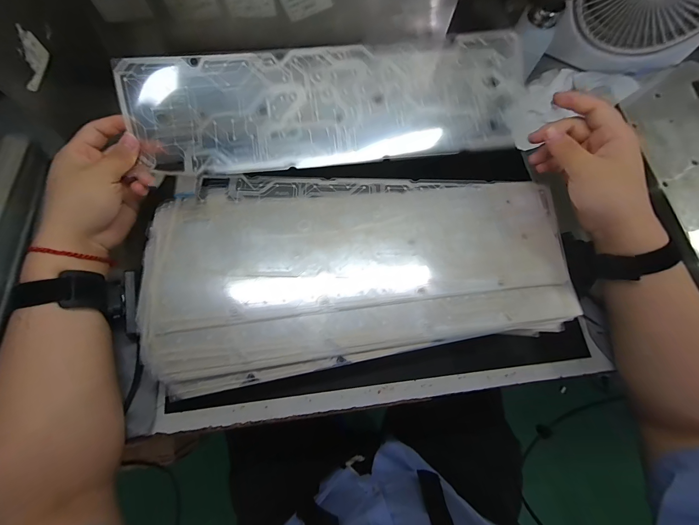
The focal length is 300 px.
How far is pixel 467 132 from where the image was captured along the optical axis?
0.33 m

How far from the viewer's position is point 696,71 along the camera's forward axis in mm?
424

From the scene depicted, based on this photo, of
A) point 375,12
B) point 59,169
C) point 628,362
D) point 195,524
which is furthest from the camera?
point 195,524

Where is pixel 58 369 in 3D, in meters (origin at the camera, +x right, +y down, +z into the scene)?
(-0.262, 0.096, 0.272)

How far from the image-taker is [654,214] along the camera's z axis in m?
0.29

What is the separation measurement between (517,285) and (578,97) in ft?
0.66

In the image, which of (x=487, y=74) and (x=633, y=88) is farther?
(x=633, y=88)

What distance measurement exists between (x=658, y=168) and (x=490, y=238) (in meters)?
0.27

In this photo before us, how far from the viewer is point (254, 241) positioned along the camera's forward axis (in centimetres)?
32.7

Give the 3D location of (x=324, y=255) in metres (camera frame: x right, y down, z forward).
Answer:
(-0.027, -0.008, 0.320)

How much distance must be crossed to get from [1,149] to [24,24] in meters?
0.14

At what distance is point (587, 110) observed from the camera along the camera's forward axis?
0.31m

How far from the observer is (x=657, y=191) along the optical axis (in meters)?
0.37

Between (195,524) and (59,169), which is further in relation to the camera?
(195,524)

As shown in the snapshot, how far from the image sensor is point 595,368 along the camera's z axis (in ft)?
1.15

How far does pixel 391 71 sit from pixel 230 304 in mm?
301

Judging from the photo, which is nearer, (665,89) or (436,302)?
(436,302)

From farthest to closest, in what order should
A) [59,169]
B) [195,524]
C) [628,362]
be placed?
[195,524]
[628,362]
[59,169]

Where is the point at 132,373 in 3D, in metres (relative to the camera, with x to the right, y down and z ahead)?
(-0.229, 0.118, 0.320)

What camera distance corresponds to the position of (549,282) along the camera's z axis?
323mm

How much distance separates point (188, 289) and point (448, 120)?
0.33m

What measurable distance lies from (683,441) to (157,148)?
62.0 cm

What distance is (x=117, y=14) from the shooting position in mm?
374
